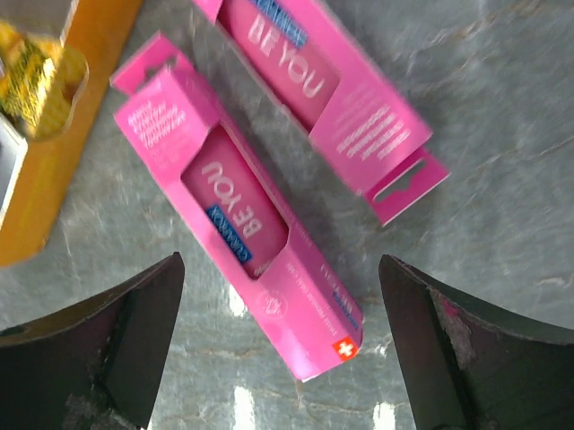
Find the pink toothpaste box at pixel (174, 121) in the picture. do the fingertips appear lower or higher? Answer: In the picture, the fingertips appear lower than the pink toothpaste box at pixel (174, 121).
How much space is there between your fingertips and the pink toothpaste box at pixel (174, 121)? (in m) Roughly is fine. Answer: About 0.08 metres from the pink toothpaste box at pixel (174, 121).
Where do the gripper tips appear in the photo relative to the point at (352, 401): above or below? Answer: In the photo, the gripper tips are above the point at (352, 401).
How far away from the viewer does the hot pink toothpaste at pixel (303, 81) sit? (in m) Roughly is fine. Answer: Approximately 0.16 metres.
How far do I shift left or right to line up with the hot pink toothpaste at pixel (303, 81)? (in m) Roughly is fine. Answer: Approximately 0.01 metres to the right.
